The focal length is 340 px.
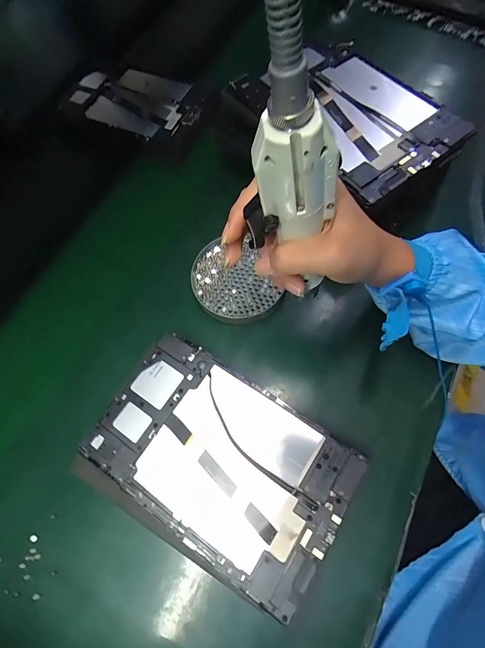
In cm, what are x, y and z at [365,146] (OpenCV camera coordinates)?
(12.8, -18.5, 35.3)

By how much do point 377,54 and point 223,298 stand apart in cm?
64.6

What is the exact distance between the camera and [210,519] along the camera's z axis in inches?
12.03

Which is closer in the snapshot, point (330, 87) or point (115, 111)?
point (330, 87)

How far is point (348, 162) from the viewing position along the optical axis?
38.5 centimetres

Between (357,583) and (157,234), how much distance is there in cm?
43.9

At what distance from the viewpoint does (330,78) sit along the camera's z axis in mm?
397

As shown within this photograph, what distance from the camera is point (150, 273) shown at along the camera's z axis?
0.472m

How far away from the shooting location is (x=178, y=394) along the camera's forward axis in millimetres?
348

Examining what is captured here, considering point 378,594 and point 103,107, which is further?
point 103,107

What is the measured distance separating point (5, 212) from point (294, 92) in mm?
583

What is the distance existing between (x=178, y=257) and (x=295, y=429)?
271mm

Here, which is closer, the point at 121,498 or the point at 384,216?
the point at 121,498

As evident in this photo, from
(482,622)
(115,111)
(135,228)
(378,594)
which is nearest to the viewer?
(482,622)

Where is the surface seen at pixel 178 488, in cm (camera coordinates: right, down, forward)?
(-6.0, 15.4, 31.7)

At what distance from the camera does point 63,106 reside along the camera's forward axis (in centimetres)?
54.1

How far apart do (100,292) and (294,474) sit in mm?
357

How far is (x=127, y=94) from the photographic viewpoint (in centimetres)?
55.6

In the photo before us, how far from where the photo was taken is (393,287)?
0.272 m

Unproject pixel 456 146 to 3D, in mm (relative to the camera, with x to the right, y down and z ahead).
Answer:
(216, -179, 340)

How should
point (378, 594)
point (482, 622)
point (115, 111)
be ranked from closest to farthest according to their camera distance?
1. point (482, 622)
2. point (378, 594)
3. point (115, 111)

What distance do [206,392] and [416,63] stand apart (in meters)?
0.697

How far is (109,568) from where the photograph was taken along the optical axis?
31.6 centimetres
